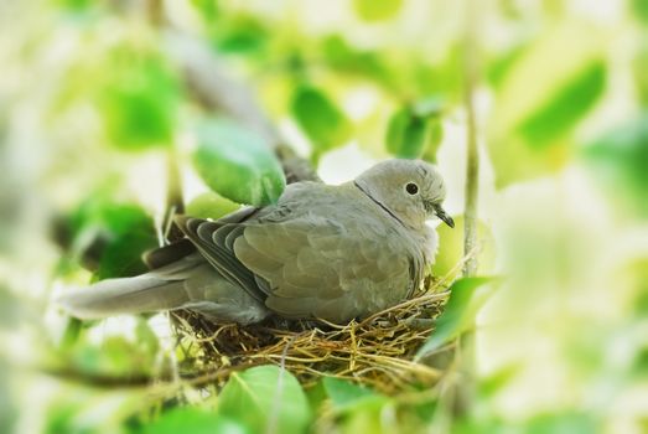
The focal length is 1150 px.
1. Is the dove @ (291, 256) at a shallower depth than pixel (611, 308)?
no
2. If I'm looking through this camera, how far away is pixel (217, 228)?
77.2 cm
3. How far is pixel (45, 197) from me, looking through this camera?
56.2 cm
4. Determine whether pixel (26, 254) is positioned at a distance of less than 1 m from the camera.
yes
